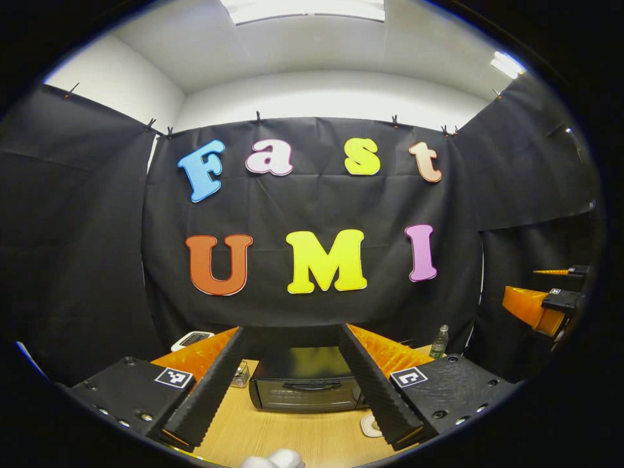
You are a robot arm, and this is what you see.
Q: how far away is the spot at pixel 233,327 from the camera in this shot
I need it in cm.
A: ~71.0 centimeters
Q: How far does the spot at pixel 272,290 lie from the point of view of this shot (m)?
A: ~0.752 meters
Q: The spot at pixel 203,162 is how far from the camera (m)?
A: ~0.803 meters
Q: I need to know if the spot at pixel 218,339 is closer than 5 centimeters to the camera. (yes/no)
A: no
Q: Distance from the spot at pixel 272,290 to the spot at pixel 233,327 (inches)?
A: ~9.7 inches
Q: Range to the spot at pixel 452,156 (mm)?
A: ~856 millimeters
